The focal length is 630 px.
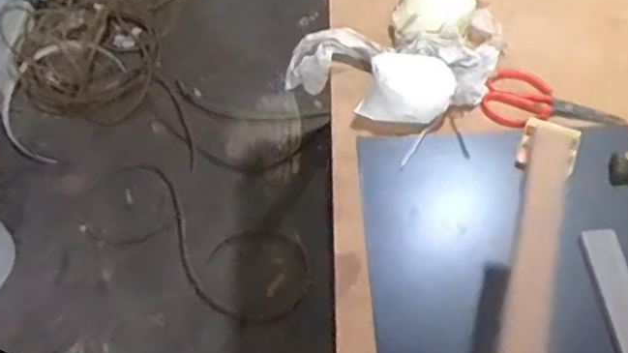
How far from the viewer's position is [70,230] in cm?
179.7

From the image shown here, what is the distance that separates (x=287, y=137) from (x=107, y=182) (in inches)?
21.75

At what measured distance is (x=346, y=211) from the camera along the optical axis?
80.1 centimetres

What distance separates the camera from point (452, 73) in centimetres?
87.0

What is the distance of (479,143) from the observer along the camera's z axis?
2.815 ft

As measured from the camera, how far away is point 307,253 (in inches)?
67.04

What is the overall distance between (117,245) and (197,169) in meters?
0.32

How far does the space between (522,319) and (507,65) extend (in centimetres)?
46.3

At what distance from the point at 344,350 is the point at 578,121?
0.45 metres

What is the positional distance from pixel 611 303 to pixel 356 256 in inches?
11.46

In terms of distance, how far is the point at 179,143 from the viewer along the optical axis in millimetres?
1931

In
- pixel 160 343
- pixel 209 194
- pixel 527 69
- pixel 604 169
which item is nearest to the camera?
pixel 604 169

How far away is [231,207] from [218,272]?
204 millimetres

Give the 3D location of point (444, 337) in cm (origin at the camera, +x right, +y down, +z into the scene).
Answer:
(14.9, 18.3, 72.8)

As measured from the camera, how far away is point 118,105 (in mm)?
2014

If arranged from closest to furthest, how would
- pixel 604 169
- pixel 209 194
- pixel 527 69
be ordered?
pixel 604 169, pixel 527 69, pixel 209 194

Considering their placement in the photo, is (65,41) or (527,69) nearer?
(527,69)

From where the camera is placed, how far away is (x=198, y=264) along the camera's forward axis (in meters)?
1.76

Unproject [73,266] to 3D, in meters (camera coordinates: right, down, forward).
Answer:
(-0.677, 0.252, 1.759)

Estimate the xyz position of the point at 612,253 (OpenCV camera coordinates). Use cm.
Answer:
(34.8, 9.0, 74.6)

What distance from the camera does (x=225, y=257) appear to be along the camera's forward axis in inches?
69.24

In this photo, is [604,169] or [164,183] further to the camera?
[164,183]
